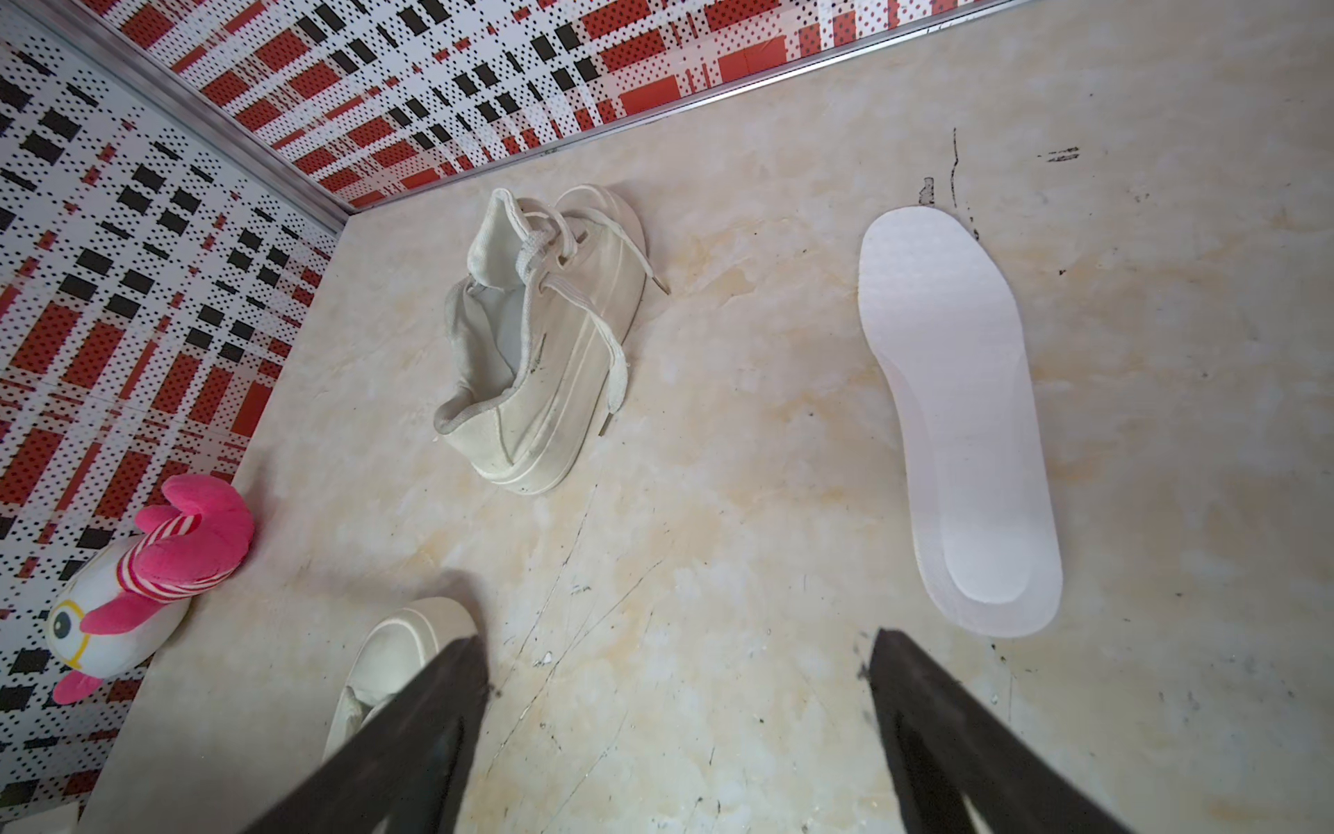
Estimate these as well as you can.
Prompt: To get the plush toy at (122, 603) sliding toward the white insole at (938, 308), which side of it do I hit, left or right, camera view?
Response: Left

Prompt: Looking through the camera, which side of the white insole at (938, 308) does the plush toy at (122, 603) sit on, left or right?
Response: Left

